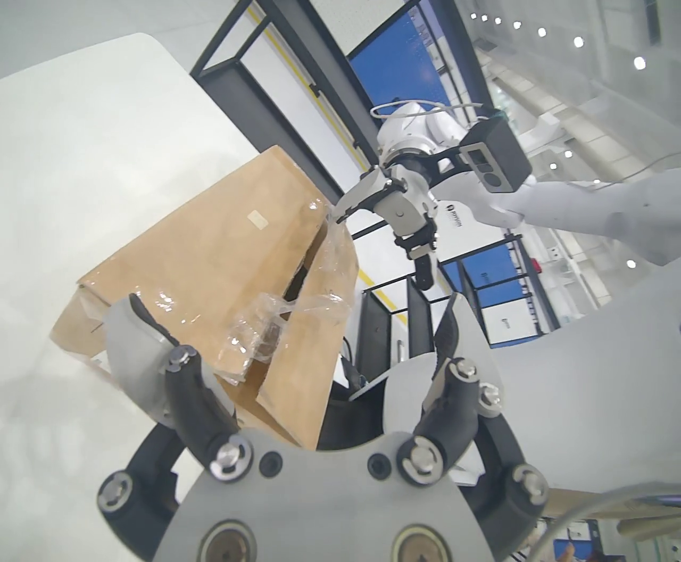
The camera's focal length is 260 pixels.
What depth would a depth sensor at the camera report for the point at (252, 10)?
Answer:
2.03 m
How far is the point at (384, 47) from where the picture was taken?
Answer:
2.16 m
the point at (367, 404) further from lens than the point at (166, 46)
Answer:
no
Need the closer of the point at (416, 199) and the point at (445, 96) to the camera.
Answer:
the point at (416, 199)
Judging from the image, how far is the point at (367, 404) from the point at (445, 96)?
Answer:
2.88 m
distance from camera to the point at (208, 89)?
Answer:
0.82 m
